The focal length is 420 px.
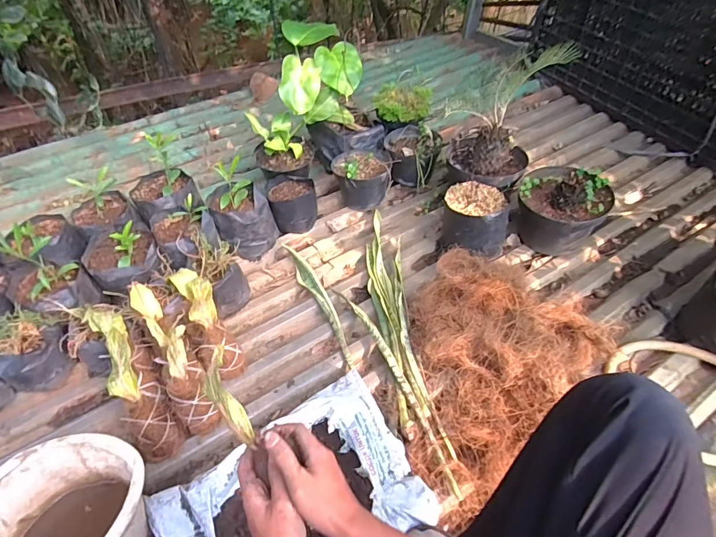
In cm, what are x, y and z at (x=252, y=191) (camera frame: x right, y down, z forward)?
(-27.4, -19.9, 109.4)

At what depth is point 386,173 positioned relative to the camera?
3.737 feet

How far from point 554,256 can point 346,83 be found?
2.263 feet

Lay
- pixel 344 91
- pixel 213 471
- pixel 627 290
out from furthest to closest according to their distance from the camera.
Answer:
pixel 344 91 → pixel 627 290 → pixel 213 471

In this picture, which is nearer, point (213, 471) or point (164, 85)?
point (213, 471)

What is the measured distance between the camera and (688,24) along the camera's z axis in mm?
1242

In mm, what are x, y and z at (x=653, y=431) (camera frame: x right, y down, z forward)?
(283, 156, 404)

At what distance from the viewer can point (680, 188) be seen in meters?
1.27

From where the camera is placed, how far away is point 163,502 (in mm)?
679

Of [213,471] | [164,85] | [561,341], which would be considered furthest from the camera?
[164,85]

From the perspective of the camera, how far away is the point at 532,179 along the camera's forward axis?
1.06 m

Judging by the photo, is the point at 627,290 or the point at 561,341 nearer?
the point at 561,341

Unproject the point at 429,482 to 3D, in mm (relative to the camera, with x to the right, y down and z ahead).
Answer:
(122, 364, 718)

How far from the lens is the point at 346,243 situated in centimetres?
114.4

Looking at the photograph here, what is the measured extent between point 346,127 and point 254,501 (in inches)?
42.27

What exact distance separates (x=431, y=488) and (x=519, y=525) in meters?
0.28

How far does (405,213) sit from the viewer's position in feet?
4.04

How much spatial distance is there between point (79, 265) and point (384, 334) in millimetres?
690

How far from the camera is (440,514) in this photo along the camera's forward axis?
0.69 m

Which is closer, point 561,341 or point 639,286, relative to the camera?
point 561,341

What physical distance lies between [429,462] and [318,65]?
0.97 meters

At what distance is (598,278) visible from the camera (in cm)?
105.1

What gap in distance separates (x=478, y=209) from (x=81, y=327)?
2.952 ft
